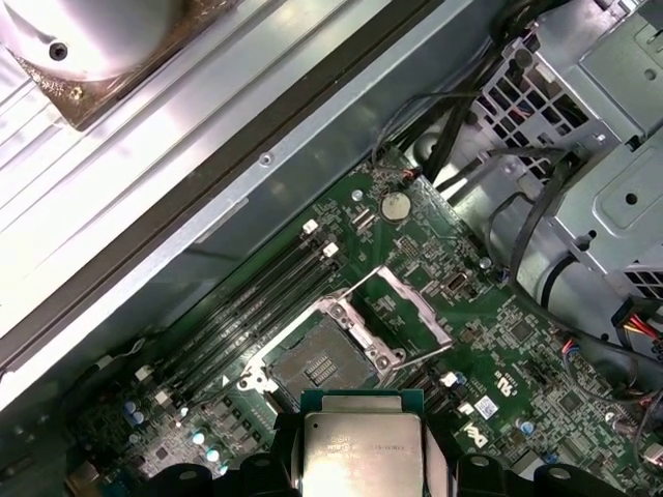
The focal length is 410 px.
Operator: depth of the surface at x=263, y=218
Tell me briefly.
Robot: Looks like 235 mm.
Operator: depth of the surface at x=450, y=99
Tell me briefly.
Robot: Looks like 302 mm.
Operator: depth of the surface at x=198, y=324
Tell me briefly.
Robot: Looks like 283 mm.
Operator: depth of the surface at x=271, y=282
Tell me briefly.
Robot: Looks like 284 mm.
